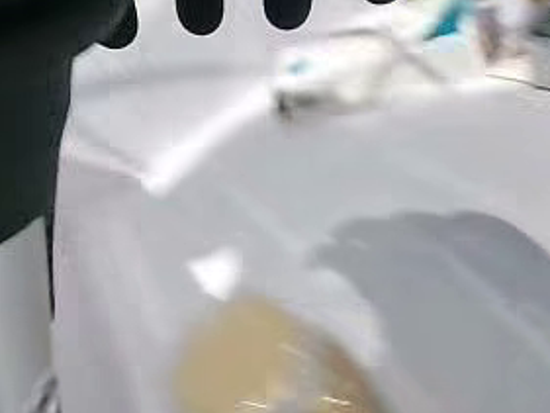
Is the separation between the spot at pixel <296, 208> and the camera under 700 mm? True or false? True
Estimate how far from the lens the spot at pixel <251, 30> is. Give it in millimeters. The camera is 401 mm from the spot at pixel <251, 30>.
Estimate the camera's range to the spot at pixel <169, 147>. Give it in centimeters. It's about 41.1 cm away.
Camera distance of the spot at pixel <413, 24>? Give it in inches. Roughly 14.5 in from the viewpoint.
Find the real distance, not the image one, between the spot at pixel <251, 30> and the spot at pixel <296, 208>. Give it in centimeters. approx 14.4 cm
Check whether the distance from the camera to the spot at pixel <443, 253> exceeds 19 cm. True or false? True
